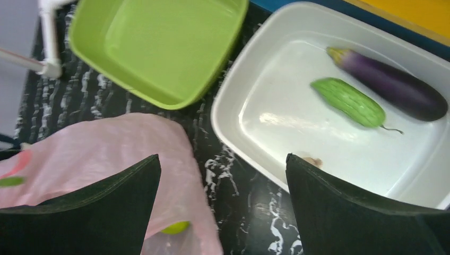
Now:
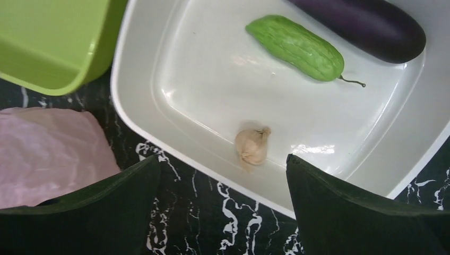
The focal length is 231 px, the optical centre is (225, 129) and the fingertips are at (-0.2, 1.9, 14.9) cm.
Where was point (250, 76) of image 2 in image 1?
[309, 118]
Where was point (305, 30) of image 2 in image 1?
[357, 90]
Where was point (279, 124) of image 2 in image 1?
[329, 157]
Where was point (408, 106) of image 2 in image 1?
[438, 154]
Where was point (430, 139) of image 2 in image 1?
out of view
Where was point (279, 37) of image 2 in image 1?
[338, 92]
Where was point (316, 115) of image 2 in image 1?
[361, 154]
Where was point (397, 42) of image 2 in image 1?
[426, 106]
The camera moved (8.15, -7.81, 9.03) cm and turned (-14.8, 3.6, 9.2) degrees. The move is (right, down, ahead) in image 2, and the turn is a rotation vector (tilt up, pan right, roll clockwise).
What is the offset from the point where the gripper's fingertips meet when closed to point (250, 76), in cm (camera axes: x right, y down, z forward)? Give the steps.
Same point in image 1: (309, 118)
Lens distortion: small
Without the rotation = (309, 118) rotated by (14.8, -3.6, -9.2) degrees = (289, 44)
Shift in x = 289 - 250 = 39 px
Pixels from centre = 289 - 225 = 64 px
Depth = (focal length · move right - pixels from centre · move ahead) / shift = (231 · 8.15 - 64 · 9.03) / 39 = (1882.65 - 577.92) / 39 = 1304.73 / 39 = 33.5 cm
Right of the camera = (x - centre x) · depth / focal length = (250 - 225) · 33.5 / 231 = 3.6 cm
Down from the camera = (y - centre y) · depth / focal length = (76 - 129) · 33.5 / 231 = -7.7 cm
Offset = (right, down, depth) - fingertips = (3.6, -7.7, 33.5) - (-0.2, 1.9, 14.9) = (3.8, -9.6, 18.6) cm
Is that point where the fingertips would close? no
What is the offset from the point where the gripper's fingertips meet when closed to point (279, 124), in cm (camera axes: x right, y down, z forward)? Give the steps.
Same point in image 1: (329, 157)
Lens distortion: small
Without the rotation = (329, 157) rotated by (14.8, -3.6, -9.2) degrees = (311, 82)
Shift in y = 82 - 124 = -42 px
Pixels from centre = 82 - 129 = -47 px
Depth = (focal length · move down - pixels from centre · move ahead) / shift = (231 · (-7.81) - (-47) · 9.03) / (-42) = (-1804.11 - (-424.41)) / (-42) = -1379.7 / (-42) = 32.9 cm
Right of the camera = (x - centre x) · depth / focal length = (279 - 225) · 32.9 / 231 = 7.7 cm
Down from the camera = (y - centre y) · depth / focal length = (124 - 129) · 32.9 / 231 = -0.7 cm
Offset = (right, down, depth) - fingertips = (7.7, -0.7, 32.9) - (-0.2, 1.9, 14.9) = (7.9, -2.6, 18.0) cm
Is that point where the fingertips would close? no
